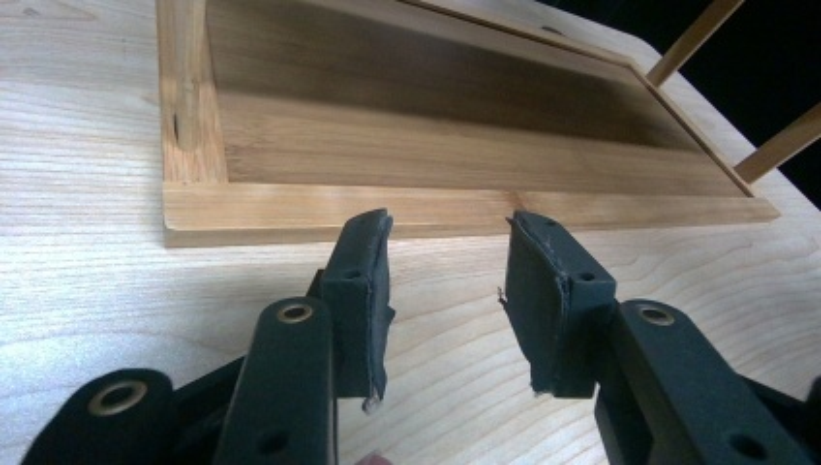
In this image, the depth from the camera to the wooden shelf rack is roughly 0.180 m.
